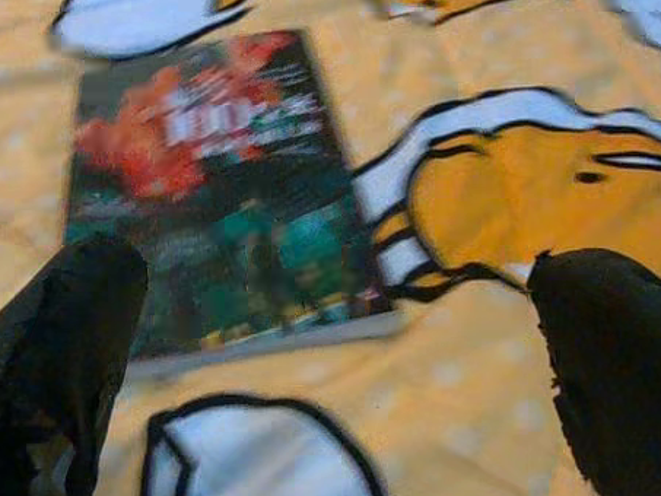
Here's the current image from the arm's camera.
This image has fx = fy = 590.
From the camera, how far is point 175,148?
It's roughly 0.301 metres from the lens.
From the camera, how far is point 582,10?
It's roughly 0.404 metres from the lens.
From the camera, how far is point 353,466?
It's roughly 0.214 metres from the lens.
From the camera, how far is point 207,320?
It's roughly 0.242 metres from the lens.
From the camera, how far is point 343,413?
It's roughly 0.223 metres from the lens.
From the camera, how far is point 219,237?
It's roughly 0.266 metres from the lens.
